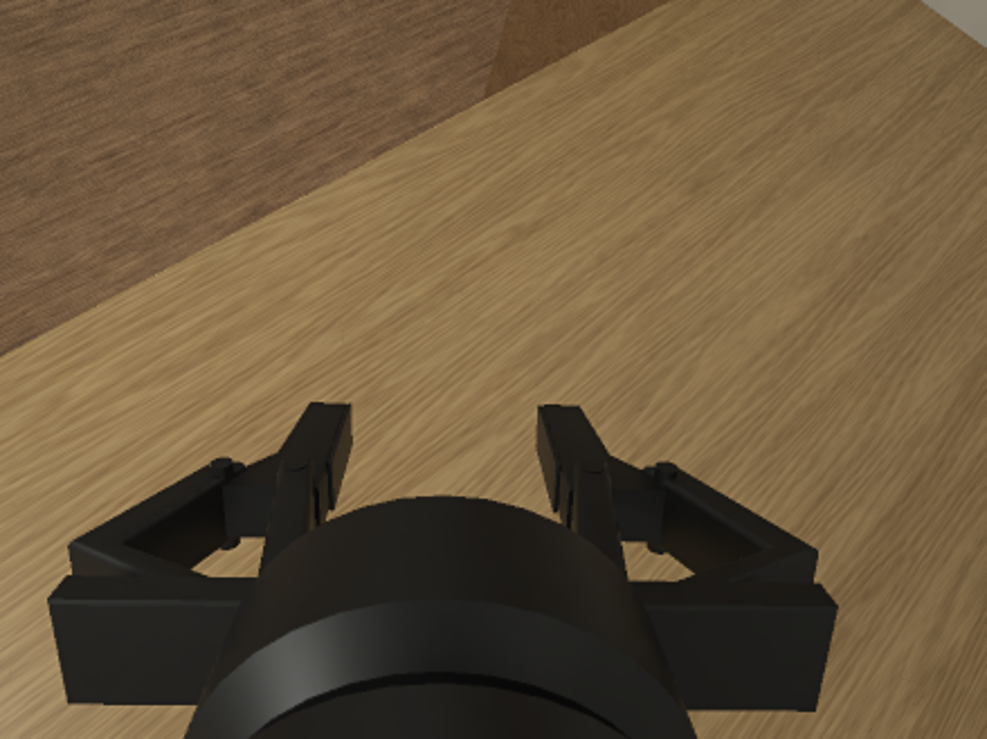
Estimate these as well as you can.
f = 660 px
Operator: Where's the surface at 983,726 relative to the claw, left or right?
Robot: Right, as far as I can tell.
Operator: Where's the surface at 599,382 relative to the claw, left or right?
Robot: Right, as far as I can tell.
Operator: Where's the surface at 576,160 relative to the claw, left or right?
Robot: Right, as far as I can tell.
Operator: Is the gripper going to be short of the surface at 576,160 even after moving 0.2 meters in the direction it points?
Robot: Yes.
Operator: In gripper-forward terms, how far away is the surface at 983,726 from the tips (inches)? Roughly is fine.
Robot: Around 4 inches to go.
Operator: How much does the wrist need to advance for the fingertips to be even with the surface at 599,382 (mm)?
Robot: 208 millimeters forward.
